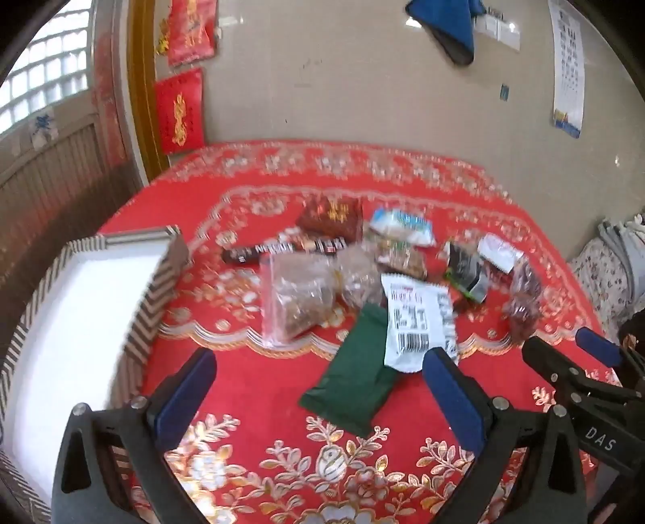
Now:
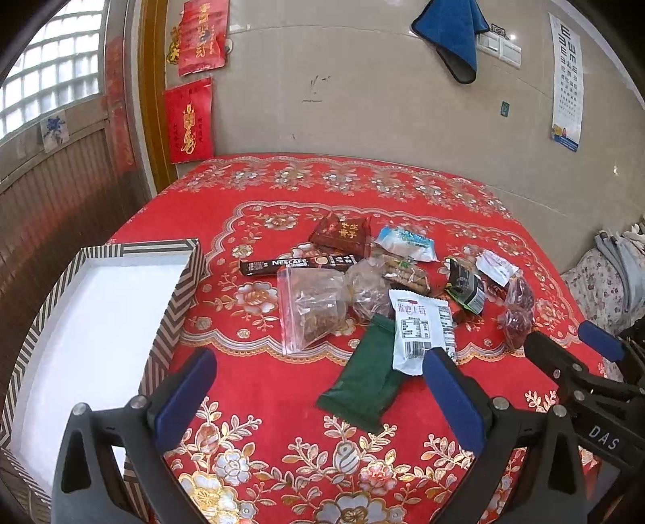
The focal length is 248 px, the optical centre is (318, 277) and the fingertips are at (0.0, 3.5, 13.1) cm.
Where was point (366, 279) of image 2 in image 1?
[357, 264]
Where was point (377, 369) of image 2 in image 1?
[367, 365]
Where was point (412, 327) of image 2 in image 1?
[407, 317]
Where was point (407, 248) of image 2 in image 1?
[402, 231]
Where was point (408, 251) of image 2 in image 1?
[404, 235]
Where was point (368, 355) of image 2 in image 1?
[357, 350]
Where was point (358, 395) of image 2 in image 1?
[346, 394]
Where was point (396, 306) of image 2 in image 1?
[389, 294]
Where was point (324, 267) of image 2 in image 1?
[312, 252]
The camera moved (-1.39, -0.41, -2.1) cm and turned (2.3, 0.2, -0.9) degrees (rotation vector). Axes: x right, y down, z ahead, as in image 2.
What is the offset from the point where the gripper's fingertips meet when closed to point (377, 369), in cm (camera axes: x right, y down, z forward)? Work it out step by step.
Match in image 1: (367, 365)
Lens distortion: too large to triangulate
Estimated depth ≈ 18.1 cm
Right of the camera ≈ 4.6 cm
Down from the camera ≈ 7.3 cm
From the fingertips = (right, down, depth) - fingertips = (4.6, 7.3, 18.1) - (0.0, 3.5, 13.1) = (4.6, 3.8, 5.0) cm
Between the fingers? no
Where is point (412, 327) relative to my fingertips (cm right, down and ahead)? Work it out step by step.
Match in image 1: (407, 317)
Lens distortion: small
With the camera's turn undone = (407, 317) rotated by (-2.3, -0.2, 0.9) degrees = (406, 329)
Shift in x = 406 - 412 = -6 px, too small to triangulate
Estimated depth ≈ 18.7 cm
Right of the camera ≈ 7.6 cm
Down from the camera ≈ 4.1 cm
From the fingertips = (right, down, depth) - fingertips = (7.6, 4.1, 18.7) - (0.0, 3.5, 13.1) = (7.6, 0.6, 5.6) cm
Between the fingers? no
